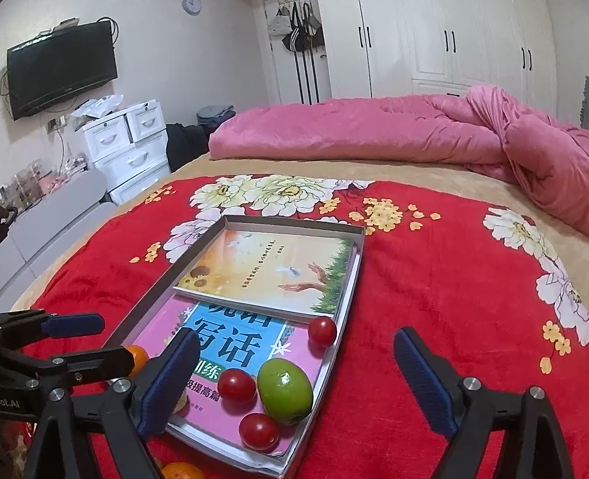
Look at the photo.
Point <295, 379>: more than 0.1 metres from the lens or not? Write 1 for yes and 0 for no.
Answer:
1
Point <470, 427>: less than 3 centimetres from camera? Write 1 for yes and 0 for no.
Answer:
0
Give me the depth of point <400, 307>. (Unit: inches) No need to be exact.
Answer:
I'd say 10 inches.
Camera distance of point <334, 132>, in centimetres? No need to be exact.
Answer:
I'd estimate 67 centimetres.
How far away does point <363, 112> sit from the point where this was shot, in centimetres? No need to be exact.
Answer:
Its depth is about 72 centimetres.
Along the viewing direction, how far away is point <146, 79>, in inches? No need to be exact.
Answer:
Somewhere near 60 inches.
